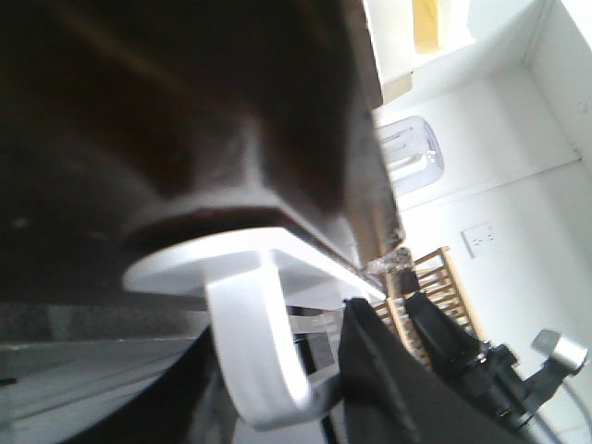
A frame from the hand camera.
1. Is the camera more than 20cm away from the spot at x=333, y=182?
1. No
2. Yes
1
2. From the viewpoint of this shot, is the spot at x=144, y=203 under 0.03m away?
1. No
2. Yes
1
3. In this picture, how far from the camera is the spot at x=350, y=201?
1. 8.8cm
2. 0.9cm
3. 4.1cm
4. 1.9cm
1
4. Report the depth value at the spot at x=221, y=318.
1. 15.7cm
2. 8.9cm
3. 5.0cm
2
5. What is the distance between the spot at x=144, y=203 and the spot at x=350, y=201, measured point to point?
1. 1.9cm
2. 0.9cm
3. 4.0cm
3
